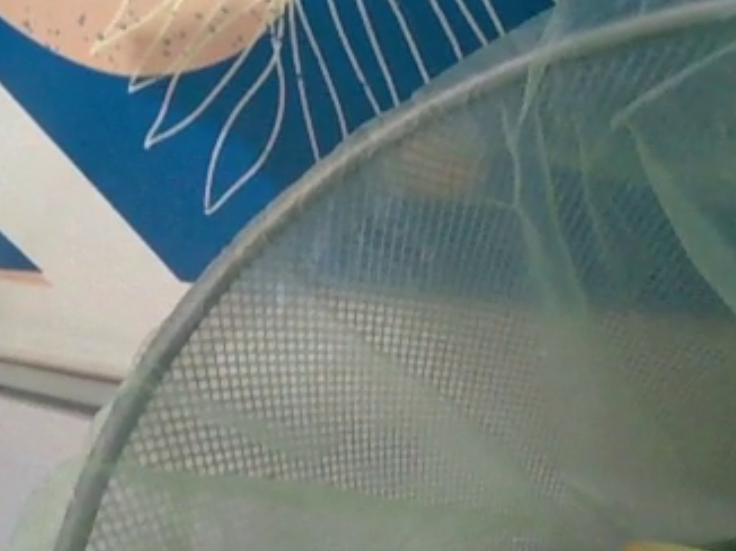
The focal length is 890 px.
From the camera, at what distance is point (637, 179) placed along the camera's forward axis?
247mm

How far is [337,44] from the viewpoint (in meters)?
0.286

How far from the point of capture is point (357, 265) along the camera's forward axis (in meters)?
0.246

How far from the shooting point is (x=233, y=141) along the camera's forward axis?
1.159 feet

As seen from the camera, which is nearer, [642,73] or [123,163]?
[642,73]

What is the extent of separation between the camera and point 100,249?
0.487m

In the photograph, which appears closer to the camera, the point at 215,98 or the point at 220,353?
the point at 220,353

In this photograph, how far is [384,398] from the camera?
0.267 meters

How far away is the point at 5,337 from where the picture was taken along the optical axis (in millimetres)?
693

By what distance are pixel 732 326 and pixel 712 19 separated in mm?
116

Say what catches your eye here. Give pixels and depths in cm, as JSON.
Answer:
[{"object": "bin", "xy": [421, 470], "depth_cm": 28.7}]

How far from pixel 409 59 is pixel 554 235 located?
7.1 centimetres

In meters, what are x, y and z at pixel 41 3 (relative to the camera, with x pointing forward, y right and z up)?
(0.320, -0.123, 0.103)

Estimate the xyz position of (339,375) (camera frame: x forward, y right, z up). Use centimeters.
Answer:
(25.3, -0.8, -2.8)

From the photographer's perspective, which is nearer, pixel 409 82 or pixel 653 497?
pixel 409 82

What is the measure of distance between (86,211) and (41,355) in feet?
0.943

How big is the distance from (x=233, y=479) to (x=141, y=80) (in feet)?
0.581

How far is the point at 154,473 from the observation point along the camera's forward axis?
213mm
